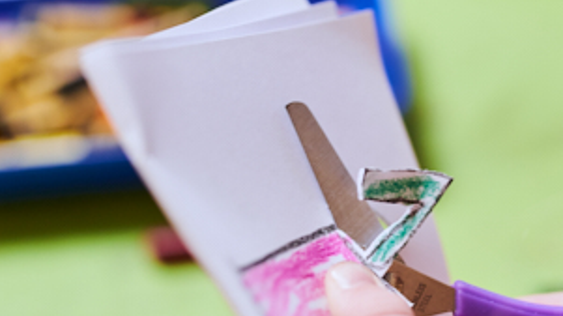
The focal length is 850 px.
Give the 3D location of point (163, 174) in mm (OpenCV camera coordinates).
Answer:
(-32, 5, 238)

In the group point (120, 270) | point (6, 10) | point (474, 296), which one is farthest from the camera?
point (6, 10)

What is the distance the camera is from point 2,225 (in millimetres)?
579

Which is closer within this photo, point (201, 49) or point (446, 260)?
point (201, 49)

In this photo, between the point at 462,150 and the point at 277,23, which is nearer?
the point at 277,23

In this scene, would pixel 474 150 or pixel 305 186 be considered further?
pixel 474 150

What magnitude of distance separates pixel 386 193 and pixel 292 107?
0.14 feet

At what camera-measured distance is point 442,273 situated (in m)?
0.31

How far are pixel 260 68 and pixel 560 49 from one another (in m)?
0.43

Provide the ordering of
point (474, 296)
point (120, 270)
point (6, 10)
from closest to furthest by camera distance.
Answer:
point (474, 296)
point (120, 270)
point (6, 10)

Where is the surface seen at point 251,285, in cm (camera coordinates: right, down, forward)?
(-1, 4, 24)

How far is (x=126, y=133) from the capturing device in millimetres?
240

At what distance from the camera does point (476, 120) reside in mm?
595

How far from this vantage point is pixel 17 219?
22.8 inches

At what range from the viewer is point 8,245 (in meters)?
0.56

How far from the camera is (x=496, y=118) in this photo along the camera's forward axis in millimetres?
592

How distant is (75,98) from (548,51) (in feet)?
1.15

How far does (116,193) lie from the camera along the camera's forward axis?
58 centimetres

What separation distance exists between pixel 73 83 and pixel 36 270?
0.48ft

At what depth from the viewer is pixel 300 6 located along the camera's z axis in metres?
0.30

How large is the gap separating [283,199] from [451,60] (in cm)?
41

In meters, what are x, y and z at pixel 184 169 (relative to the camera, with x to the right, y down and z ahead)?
(-0.03, 0.00, 0.24)

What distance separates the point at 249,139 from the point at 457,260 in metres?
0.24
